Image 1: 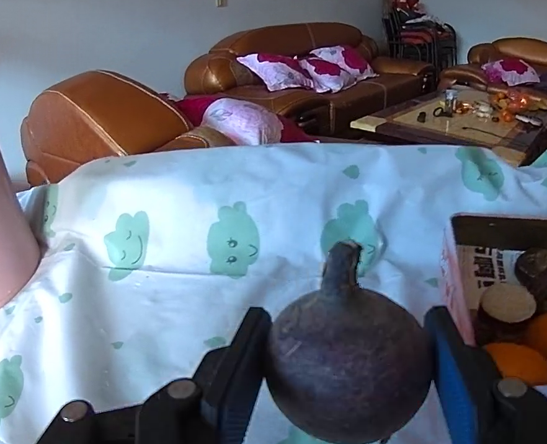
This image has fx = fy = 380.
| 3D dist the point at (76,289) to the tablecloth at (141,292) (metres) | 0.06 |
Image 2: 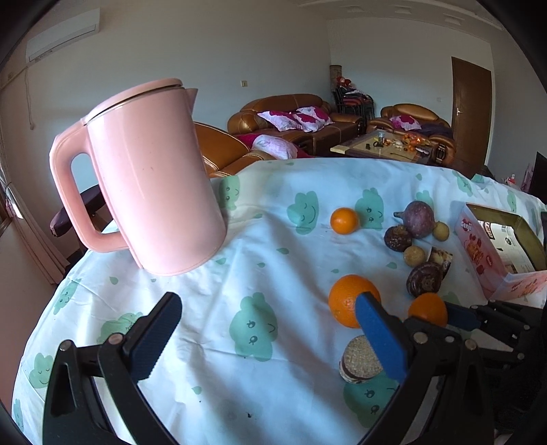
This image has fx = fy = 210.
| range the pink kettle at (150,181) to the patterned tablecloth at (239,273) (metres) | 0.13 |
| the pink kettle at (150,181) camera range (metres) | 0.18 |
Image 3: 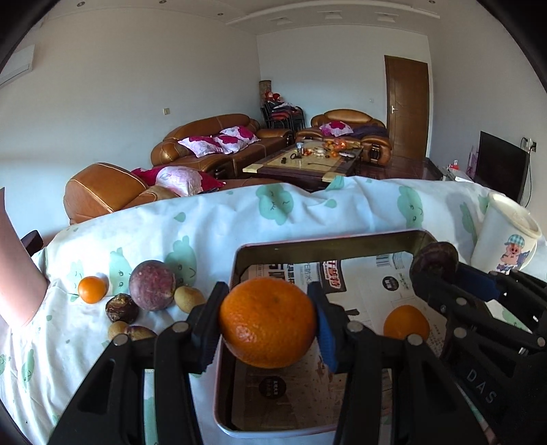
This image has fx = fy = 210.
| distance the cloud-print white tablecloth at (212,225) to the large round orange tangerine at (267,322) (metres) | 0.16 |
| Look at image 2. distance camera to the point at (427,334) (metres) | 0.06 |
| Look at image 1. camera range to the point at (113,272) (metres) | 0.31 |
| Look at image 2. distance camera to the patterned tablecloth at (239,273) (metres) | 0.22 |
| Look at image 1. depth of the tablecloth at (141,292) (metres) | 0.28 |
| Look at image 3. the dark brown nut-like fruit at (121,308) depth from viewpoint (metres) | 0.16 |
